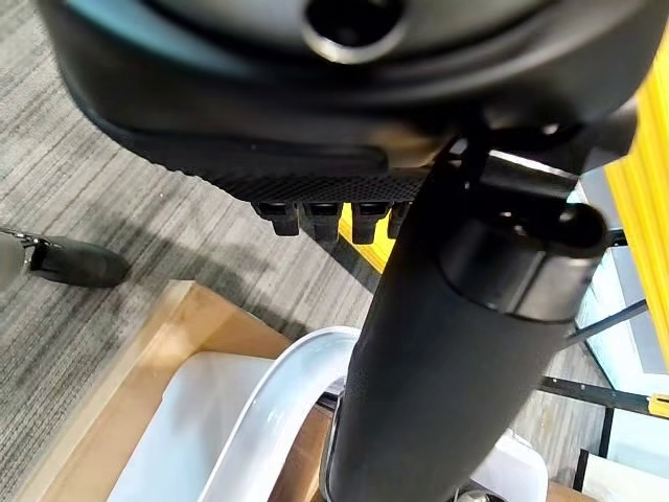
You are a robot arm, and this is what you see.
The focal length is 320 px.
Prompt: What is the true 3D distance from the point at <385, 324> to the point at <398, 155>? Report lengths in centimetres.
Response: 4.6 centimetres

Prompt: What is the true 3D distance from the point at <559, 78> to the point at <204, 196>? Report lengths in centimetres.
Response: 61.2 centimetres

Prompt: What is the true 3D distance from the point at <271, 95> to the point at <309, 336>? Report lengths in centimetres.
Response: 18.8 centimetres

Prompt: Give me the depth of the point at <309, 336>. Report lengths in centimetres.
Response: 22.1 centimetres

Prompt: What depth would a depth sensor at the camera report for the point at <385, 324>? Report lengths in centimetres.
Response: 8.8 centimetres

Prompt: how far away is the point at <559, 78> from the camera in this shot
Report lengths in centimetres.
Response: 4.7 centimetres

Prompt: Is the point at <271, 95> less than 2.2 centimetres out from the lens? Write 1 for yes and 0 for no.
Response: 0

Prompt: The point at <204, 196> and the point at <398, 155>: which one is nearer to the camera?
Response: the point at <398, 155>

